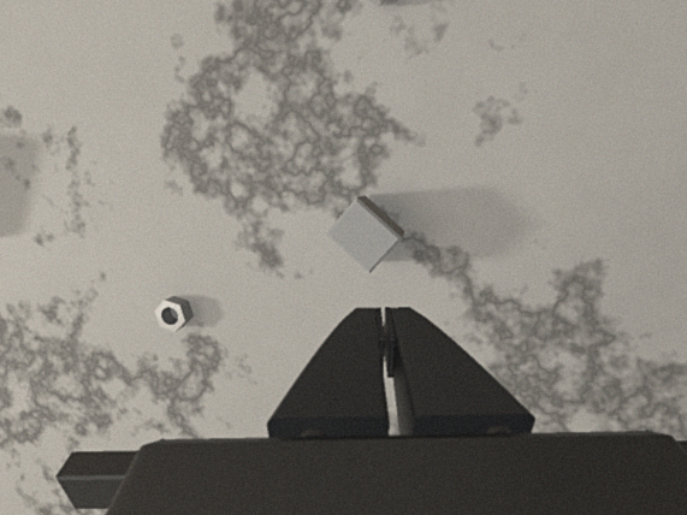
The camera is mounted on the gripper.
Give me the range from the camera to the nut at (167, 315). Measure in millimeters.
262
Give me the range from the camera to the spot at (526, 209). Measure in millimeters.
209
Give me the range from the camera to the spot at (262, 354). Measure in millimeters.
259
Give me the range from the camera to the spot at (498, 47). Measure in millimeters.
197
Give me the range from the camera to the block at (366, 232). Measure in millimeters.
197
